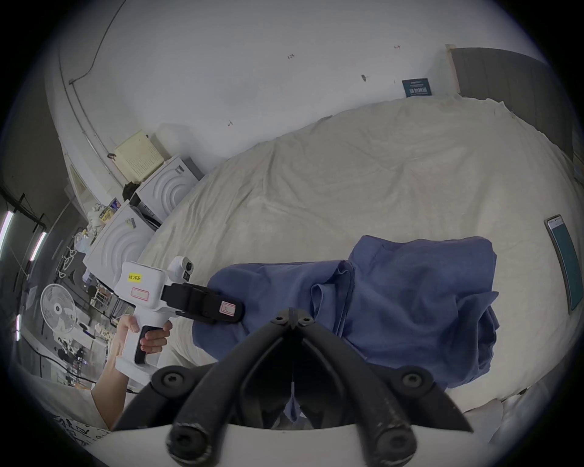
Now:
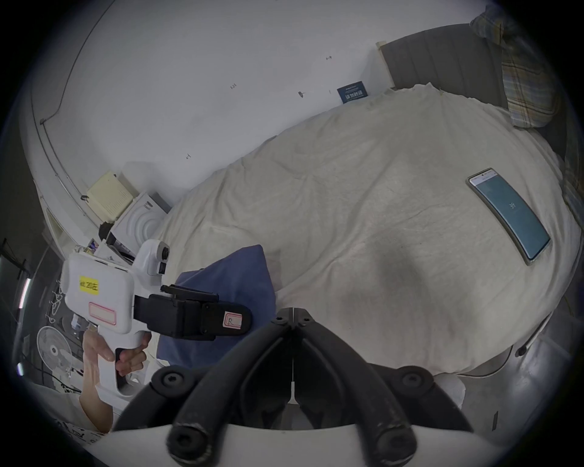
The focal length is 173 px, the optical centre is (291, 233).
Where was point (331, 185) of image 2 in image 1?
[431, 187]
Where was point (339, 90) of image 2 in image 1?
[404, 82]
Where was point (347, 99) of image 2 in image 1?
[411, 93]
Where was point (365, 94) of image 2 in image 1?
[429, 92]
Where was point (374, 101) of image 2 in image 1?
[446, 103]
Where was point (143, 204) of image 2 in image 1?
[174, 168]
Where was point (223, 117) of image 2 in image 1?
[275, 87]
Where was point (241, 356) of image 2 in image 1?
on the gripper
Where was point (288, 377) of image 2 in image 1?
on the gripper
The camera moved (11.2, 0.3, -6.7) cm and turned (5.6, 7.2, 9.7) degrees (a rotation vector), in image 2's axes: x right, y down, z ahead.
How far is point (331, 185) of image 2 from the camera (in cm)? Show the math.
In image 1: (431, 187)
Lens distortion: too large to triangulate
Estimated depth ≈ 32.4 cm
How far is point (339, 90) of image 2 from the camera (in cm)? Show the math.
In image 1: (404, 82)
Lens distortion: too large to triangulate
Estimated depth ≈ 80.8 cm
